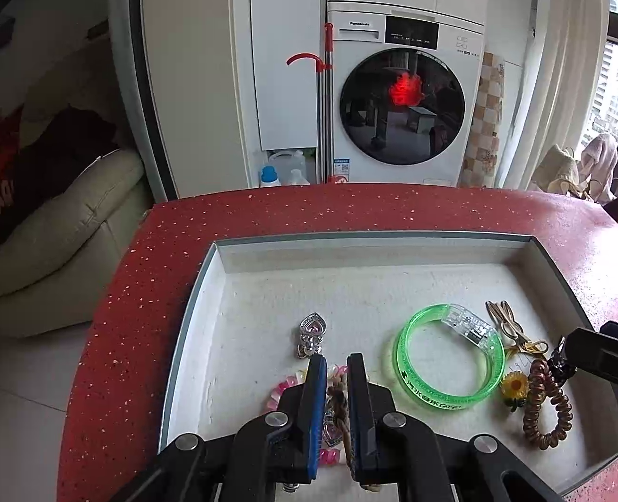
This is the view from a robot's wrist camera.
measured distance pixel [452, 125] to pixel [448, 165] (mm): 188
pixel [506, 113] distance from viewpoint (mm): 1048
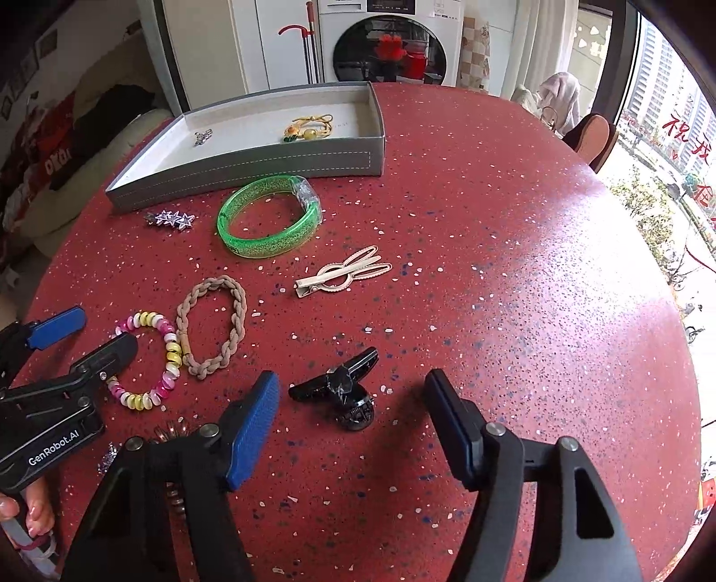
measured distance pixel [333, 491] to pixel [392, 344] (mm): 75
pixel [278, 336] distance from viewpoint (mm): 138
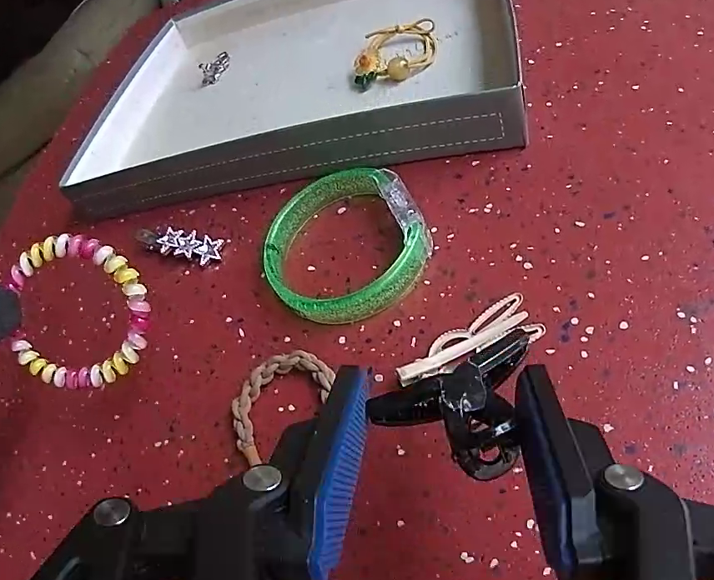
measured distance pixel [37, 404] to pixel [190, 219] (mm): 144
pixel [37, 404] distance from viewpoint (mm): 252
